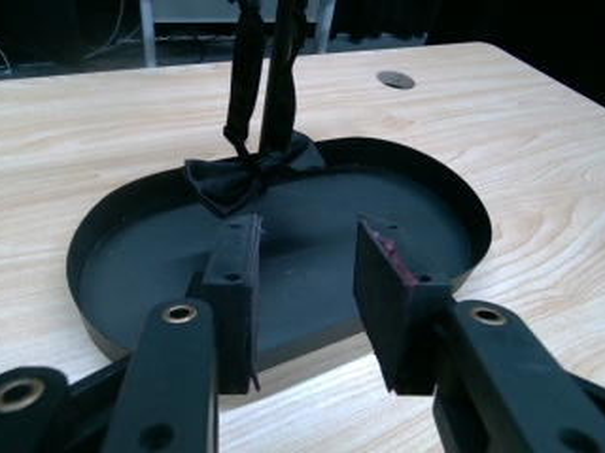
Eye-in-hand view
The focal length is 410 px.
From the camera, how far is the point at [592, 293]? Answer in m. Around 0.323 m
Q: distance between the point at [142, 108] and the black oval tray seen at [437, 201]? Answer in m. Around 0.292 m
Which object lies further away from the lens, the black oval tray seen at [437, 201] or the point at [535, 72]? The point at [535, 72]
